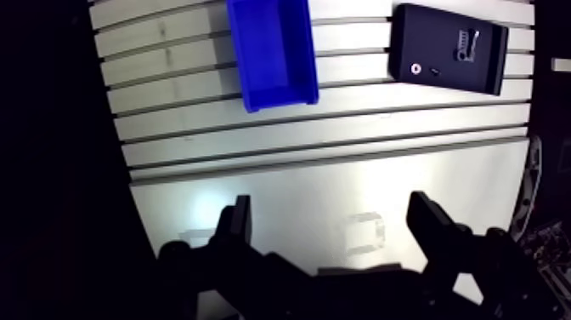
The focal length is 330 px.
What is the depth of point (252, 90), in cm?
49.4
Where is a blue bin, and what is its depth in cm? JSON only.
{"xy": [270, 48], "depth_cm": 46.9}
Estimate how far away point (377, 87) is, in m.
0.496
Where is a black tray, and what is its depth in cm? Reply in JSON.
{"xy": [449, 48], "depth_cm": 45.9}
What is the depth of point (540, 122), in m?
1.469
